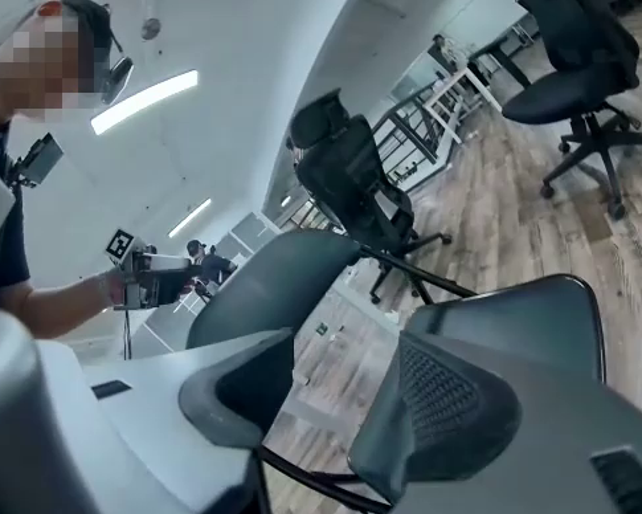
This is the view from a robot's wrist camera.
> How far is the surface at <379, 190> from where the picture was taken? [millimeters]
Around 972mm.
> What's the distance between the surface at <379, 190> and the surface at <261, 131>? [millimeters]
Close to 3451mm.
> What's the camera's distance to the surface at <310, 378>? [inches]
Roughly 58.4in.
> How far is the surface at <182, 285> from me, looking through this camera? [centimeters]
Looks like 39.2cm.
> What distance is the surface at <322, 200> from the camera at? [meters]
I'd say 0.901m.
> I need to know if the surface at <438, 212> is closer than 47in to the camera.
no
